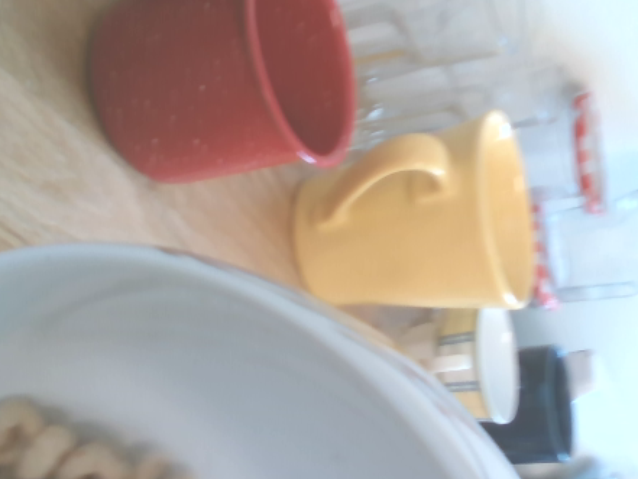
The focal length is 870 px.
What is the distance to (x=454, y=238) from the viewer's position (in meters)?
0.42

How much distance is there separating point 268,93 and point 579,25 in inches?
12.22

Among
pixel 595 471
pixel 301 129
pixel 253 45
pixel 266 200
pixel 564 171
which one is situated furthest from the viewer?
pixel 595 471

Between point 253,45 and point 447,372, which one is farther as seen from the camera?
point 447,372

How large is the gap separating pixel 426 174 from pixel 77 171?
0.558ft

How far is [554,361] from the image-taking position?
23.79 inches

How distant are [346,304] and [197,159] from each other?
0.639ft

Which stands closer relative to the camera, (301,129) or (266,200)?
(301,129)

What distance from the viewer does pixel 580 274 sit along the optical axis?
2.080 ft

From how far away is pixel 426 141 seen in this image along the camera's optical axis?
408 millimetres

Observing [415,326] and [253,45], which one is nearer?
[253,45]

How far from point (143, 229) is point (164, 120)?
5.0 centimetres

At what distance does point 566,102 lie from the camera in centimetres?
56.1

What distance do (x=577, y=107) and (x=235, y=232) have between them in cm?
25.7

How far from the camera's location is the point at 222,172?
1.146ft

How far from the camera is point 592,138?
0.56 metres

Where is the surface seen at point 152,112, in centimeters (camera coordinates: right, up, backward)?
(-6.1, 4.7, -32.7)

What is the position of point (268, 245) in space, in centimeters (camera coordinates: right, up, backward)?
(-2.6, -0.3, -44.5)

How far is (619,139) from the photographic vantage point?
0.61m

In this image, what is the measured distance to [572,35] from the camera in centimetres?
55.4

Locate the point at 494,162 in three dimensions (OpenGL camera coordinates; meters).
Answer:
(0.097, 0.043, -0.489)

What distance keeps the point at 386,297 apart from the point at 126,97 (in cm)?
18.6

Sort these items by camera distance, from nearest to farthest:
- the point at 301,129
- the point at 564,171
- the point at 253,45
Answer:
the point at 253,45
the point at 301,129
the point at 564,171
